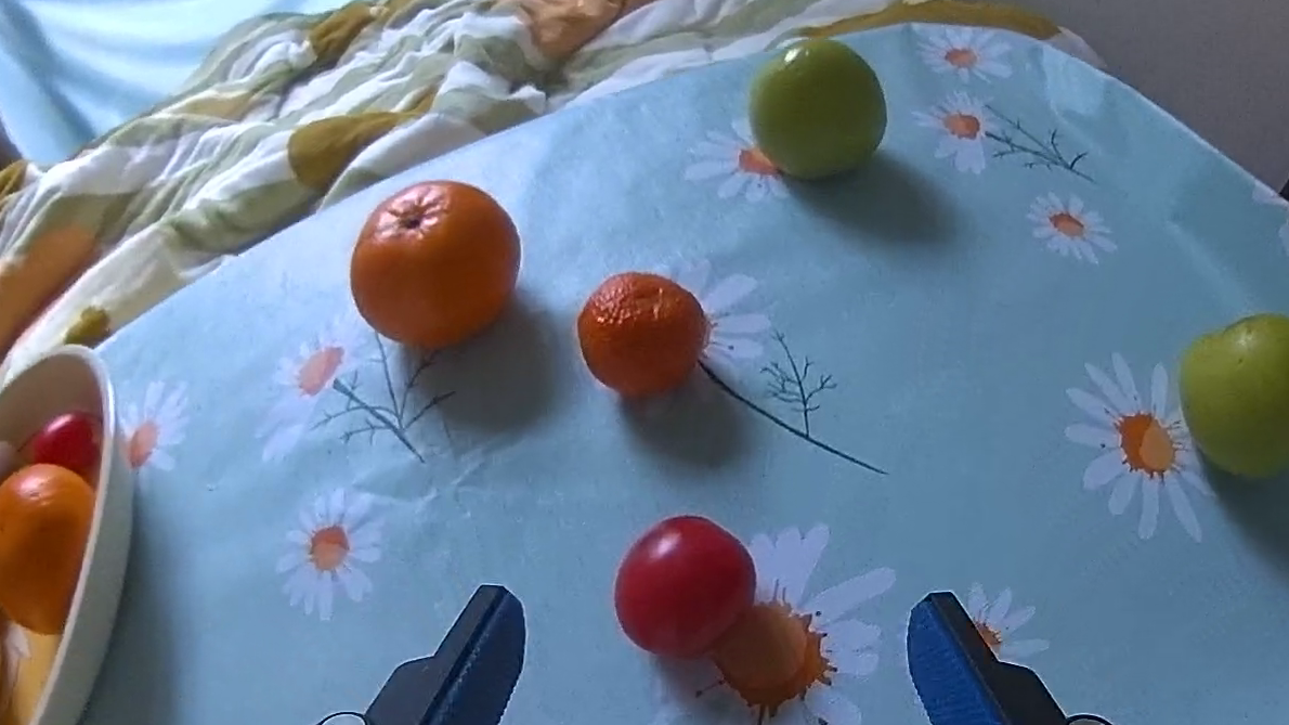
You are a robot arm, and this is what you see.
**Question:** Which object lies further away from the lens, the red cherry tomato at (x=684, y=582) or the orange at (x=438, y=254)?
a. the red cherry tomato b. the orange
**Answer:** b

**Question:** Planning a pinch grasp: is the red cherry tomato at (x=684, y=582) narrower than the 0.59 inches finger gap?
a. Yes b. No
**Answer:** b

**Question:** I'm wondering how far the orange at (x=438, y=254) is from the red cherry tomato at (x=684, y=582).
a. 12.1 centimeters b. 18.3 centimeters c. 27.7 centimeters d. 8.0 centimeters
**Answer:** a

